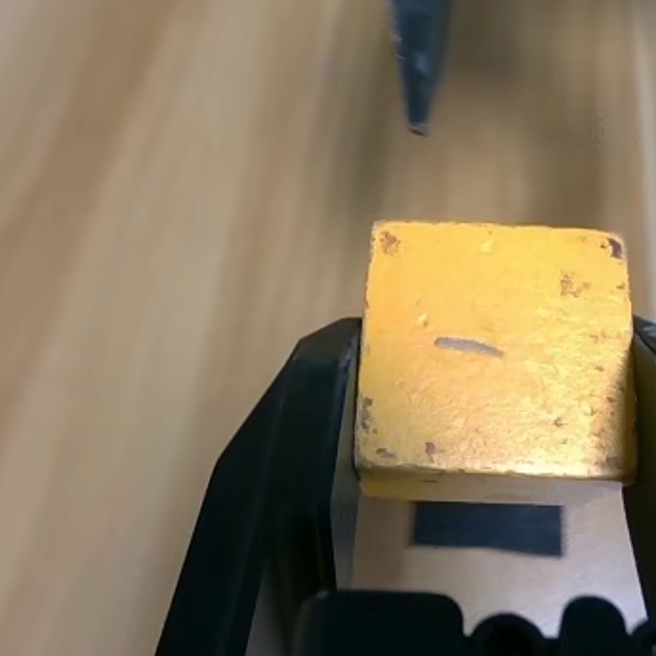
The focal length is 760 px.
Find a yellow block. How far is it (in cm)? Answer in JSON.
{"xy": [496, 386], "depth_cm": 10.5}
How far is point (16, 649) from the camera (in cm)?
21.9
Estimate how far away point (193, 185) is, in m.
0.303
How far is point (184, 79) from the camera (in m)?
0.332
